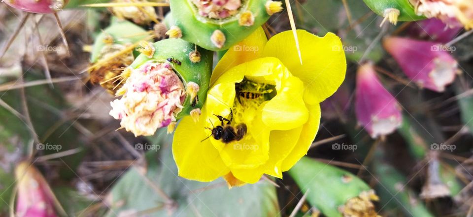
camera to the magenta cactus fruit at column 375, row 104 distance pls
Round it.
26 cm
What's the biggest dimension of the yellow cactus flower at column 259, row 108? Round it.
6 cm
How much is the distance from the magenta cactus fruit at column 375, row 104 to the yellow petal at column 314, row 62? Round it.
7 cm
What's the distance to the yellow petal at column 314, row 62 from the camera position? Round it.
20 cm
